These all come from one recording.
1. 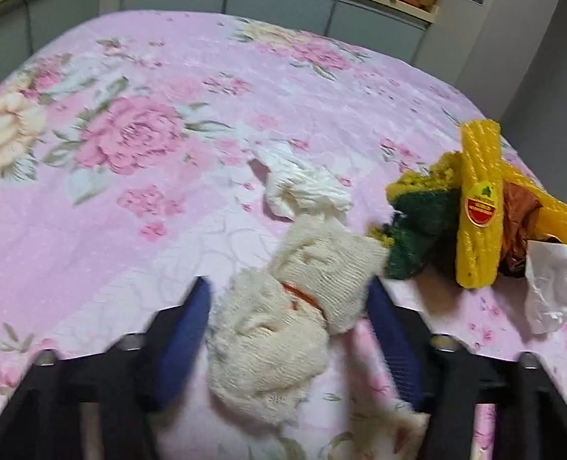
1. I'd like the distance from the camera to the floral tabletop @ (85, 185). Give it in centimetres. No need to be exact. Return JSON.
{"estimate_cm": 15}
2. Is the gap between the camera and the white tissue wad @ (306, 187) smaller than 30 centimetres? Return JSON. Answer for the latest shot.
{"estimate": true}
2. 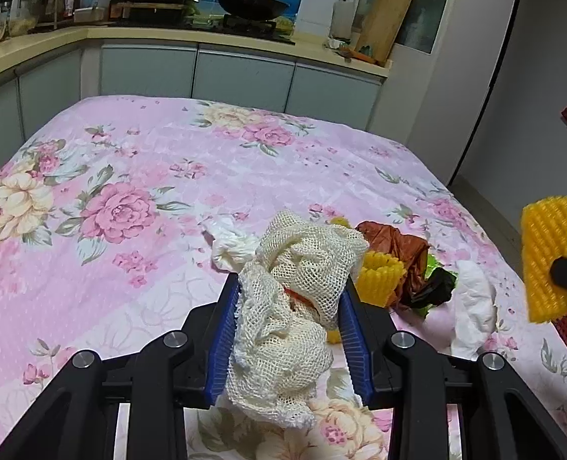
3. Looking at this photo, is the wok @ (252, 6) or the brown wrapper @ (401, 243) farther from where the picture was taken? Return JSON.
{"estimate": "wok"}
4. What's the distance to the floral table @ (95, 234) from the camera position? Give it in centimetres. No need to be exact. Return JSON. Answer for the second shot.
{"estimate_cm": 23}
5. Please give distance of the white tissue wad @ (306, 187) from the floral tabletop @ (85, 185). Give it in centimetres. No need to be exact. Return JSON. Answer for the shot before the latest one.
{"estimate_cm": 12}
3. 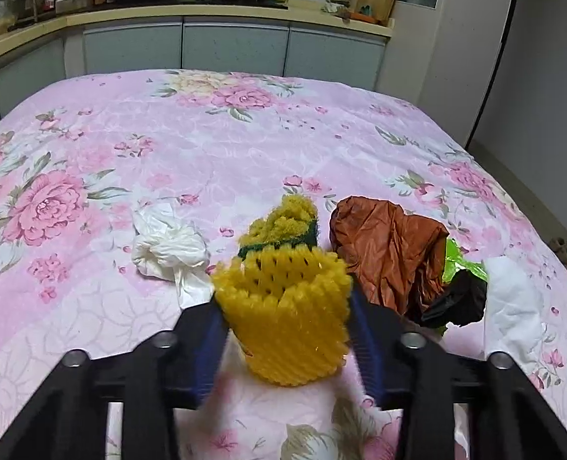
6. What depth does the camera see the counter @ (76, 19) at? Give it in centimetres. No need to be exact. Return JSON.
{"estimate_cm": 67}
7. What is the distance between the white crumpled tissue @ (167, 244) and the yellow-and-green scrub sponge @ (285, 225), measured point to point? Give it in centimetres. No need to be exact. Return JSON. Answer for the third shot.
{"estimate_cm": 7}
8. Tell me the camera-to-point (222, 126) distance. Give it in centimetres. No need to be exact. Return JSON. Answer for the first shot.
{"estimate_cm": 21}
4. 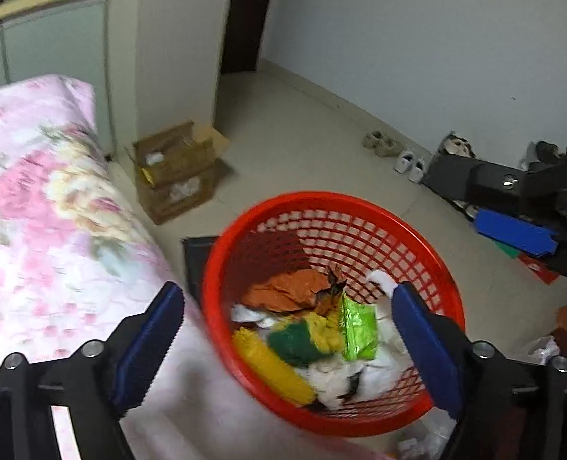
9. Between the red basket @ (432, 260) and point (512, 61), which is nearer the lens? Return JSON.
{"estimate": "red basket @ (432, 260)"}
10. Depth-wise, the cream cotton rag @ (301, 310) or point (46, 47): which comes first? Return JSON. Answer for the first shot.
{"estimate": "cream cotton rag @ (301, 310)"}
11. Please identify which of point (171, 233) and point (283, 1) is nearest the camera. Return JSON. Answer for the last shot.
{"estimate": "point (171, 233)"}
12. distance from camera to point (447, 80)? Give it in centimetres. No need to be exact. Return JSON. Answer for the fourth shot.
{"estimate_cm": 138}
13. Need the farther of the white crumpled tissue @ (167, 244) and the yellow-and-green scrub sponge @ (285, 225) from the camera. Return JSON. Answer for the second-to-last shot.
{"estimate": "white crumpled tissue"}
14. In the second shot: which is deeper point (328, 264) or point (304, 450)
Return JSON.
{"estimate": "point (304, 450)"}
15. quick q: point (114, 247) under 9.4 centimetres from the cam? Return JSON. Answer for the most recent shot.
{"estimate": false}
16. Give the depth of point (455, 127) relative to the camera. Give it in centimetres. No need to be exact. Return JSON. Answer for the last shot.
{"estimate_cm": 150}
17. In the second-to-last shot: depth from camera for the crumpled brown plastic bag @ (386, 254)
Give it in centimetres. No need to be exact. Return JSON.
{"estimate_cm": 15}
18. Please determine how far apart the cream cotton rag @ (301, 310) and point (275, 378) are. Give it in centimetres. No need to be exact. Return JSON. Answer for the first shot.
{"estimate_cm": 3}
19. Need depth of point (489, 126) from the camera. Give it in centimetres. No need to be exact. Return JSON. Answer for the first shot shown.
{"estimate_cm": 11}
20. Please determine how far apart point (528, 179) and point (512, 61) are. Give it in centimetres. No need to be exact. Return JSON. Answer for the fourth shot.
{"estimate_cm": 169}
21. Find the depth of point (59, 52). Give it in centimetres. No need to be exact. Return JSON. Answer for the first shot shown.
{"estimate_cm": 23}
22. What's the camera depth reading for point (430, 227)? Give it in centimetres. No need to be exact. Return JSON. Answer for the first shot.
{"estimate_cm": 14}
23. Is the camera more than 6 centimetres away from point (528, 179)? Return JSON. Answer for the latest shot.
{"estimate": true}
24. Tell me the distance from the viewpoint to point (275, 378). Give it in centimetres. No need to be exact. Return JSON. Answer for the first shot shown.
{"estimate_cm": 9}
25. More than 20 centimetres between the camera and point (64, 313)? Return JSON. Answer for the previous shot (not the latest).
{"estimate": false}
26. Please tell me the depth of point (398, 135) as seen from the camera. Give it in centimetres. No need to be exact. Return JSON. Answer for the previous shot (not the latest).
{"estimate_cm": 36}
